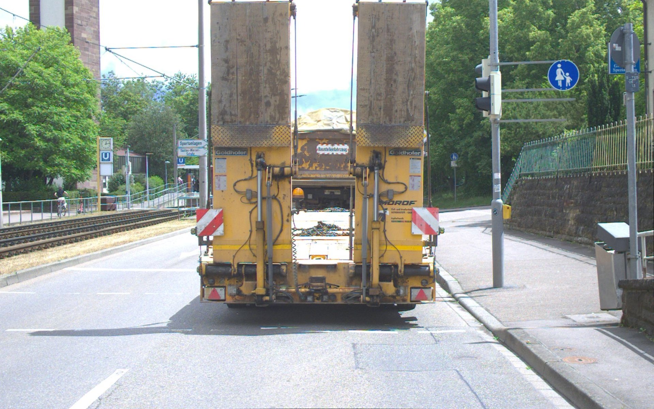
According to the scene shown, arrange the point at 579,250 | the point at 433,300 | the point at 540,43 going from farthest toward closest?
1. the point at 540,43
2. the point at 579,250
3. the point at 433,300

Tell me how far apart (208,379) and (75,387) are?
3.40 feet

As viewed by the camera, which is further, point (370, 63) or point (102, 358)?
point (370, 63)

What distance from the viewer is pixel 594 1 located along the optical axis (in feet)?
185

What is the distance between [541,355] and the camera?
383 inches

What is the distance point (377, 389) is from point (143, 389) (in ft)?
5.75

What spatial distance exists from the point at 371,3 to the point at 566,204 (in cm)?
1602

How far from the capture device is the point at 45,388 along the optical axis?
349 inches

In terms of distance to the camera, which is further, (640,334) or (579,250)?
(579,250)

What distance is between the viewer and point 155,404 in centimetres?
814

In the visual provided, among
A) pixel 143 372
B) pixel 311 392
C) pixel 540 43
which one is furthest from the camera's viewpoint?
pixel 540 43

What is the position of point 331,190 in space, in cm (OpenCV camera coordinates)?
(15, -20, 2366)

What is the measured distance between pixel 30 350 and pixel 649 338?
562cm

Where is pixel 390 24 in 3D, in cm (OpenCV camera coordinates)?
(67, -178, 1188)

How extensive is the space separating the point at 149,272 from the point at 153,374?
10.8 meters

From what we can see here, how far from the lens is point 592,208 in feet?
79.7

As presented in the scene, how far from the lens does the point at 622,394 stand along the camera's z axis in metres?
7.91

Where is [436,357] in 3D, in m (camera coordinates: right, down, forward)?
(1.01, 1.41, 10.57)

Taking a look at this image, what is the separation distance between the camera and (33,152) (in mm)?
69259

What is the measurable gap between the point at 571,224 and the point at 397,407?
61.2 feet

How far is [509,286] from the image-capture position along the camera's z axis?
16.0 metres

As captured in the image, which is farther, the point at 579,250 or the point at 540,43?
the point at 540,43

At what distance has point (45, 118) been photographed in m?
69.9
